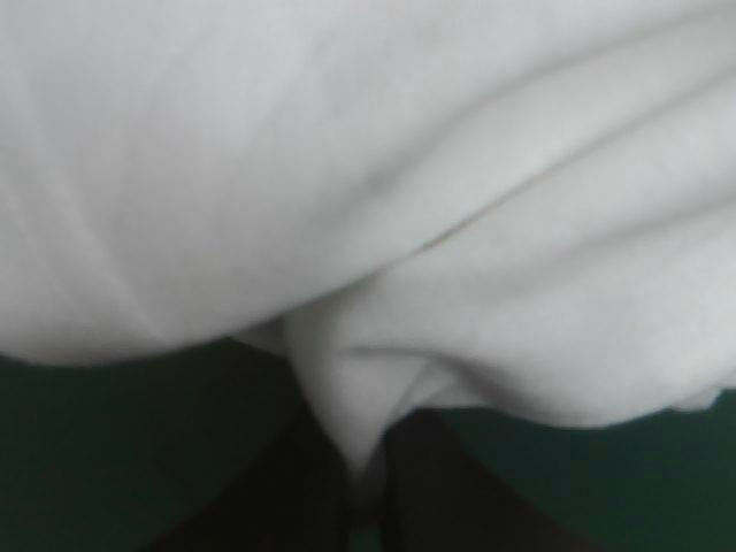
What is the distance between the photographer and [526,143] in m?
0.071

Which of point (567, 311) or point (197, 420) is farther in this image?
point (197, 420)

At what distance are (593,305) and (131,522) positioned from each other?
0.118m

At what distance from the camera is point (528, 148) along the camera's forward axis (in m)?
0.071

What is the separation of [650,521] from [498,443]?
45 mm

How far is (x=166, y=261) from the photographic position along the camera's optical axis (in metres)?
0.064

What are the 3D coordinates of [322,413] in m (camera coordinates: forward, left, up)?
(0.081, 0.006, -0.024)

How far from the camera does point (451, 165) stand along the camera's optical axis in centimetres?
6.9

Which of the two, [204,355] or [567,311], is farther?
[204,355]

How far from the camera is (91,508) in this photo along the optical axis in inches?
5.25

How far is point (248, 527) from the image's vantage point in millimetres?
62

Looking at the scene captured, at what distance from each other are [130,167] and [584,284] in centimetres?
5.8

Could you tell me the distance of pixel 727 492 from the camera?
5.27 inches

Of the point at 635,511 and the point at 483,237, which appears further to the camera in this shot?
the point at 635,511

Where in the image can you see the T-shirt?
(403, 173)

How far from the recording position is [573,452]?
0.129 metres

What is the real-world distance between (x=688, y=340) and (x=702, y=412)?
0.191ft

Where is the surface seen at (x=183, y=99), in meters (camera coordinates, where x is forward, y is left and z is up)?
(0.060, 0.019, 0.016)
